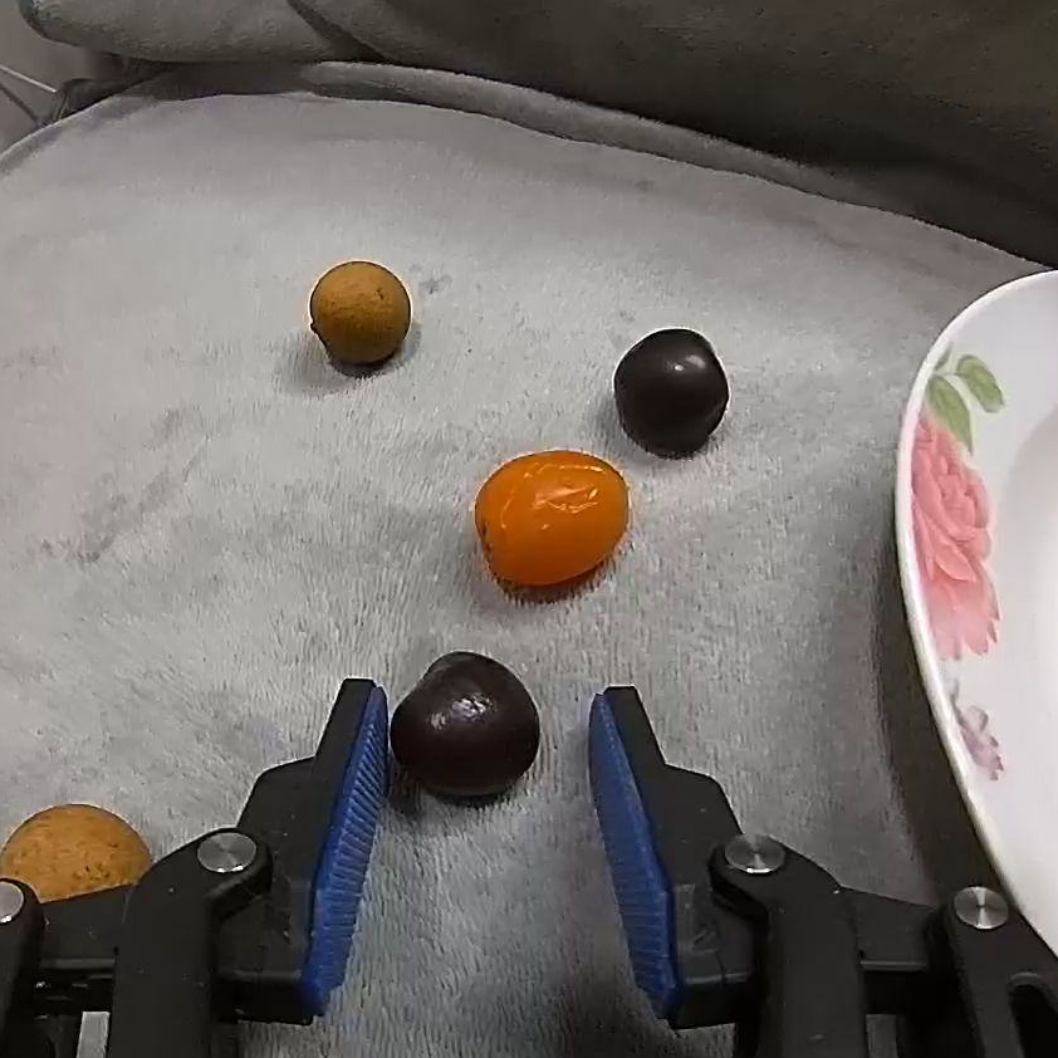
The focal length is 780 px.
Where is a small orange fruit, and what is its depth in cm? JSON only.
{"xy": [547, 514], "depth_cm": 13.4}
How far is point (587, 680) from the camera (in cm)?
13.2
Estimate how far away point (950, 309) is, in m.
0.171
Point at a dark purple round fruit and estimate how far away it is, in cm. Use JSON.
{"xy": [463, 729], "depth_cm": 11.4}
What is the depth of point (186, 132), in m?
0.292
